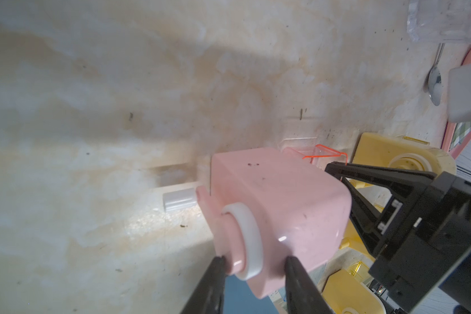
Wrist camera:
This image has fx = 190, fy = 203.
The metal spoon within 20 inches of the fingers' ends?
yes
